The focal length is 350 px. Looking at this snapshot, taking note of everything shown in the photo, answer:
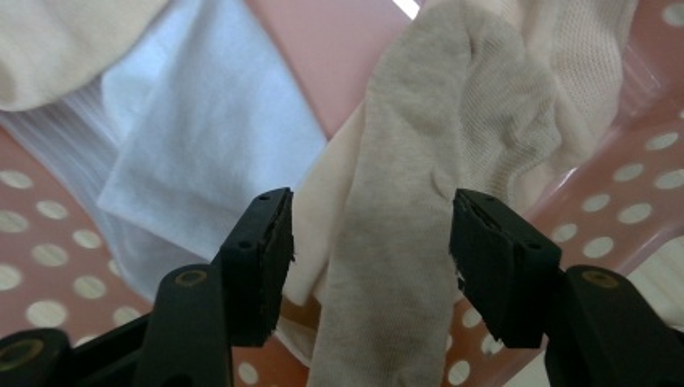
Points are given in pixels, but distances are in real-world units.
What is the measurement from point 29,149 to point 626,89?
0.752 ft

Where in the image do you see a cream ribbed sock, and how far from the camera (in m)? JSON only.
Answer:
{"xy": [567, 73], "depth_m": 0.121}

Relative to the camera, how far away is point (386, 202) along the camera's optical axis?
0.385 feet

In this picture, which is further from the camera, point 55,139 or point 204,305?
point 55,139

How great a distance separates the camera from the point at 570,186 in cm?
13.8

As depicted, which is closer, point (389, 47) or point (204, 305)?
point (204, 305)

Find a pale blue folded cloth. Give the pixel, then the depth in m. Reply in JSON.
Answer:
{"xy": [204, 153], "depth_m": 0.117}

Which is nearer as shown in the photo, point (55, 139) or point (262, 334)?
point (262, 334)

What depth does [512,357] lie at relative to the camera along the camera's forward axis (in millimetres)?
109

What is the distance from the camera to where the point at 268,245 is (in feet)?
0.244

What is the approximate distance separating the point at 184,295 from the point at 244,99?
0.080 meters

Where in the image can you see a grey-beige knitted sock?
(404, 242)

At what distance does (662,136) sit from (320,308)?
138 millimetres

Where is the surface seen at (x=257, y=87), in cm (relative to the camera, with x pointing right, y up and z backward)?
(-3.0, 3.8, -12.5)

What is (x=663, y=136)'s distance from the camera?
12.1cm

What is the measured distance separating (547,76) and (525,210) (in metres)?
0.051

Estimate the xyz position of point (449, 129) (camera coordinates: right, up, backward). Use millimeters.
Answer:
(37, 22, -122)

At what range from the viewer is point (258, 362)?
13.8 cm

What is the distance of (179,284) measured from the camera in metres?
0.065

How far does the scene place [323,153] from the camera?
0.433 feet
